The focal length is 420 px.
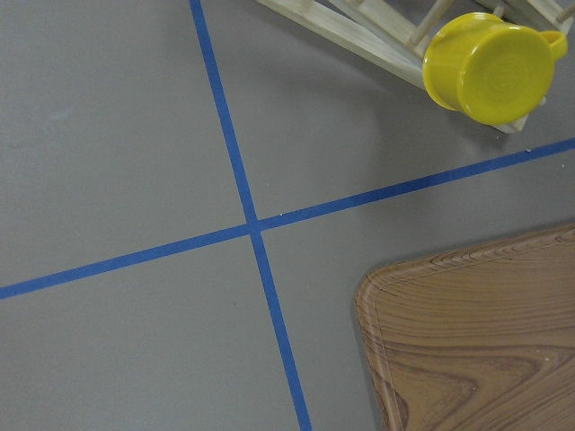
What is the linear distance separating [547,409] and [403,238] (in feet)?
0.62

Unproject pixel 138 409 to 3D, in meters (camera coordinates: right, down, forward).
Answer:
(-0.129, 0.167, 0.362)

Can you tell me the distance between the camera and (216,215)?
371mm

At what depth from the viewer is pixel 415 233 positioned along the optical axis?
0.38 metres

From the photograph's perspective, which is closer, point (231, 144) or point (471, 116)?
point (471, 116)

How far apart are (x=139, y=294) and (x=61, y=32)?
246 millimetres

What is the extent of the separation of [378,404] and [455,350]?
0.265 ft

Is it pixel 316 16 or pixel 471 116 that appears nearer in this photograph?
pixel 471 116

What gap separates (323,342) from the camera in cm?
36.9

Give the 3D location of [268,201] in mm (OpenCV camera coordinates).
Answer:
(-17, -14, 374)

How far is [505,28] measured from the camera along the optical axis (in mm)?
275

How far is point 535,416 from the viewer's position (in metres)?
0.36

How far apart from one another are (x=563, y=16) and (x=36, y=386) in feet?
1.86

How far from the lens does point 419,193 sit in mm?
379

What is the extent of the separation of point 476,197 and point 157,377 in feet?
1.07

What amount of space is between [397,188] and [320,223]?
0.254 ft

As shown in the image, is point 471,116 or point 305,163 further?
point 305,163

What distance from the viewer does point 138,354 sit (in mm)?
363

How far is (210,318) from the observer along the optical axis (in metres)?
0.37

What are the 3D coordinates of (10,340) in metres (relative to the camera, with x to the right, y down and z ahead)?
(-0.241, 0.107, 0.360)

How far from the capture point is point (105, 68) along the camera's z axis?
37.4cm
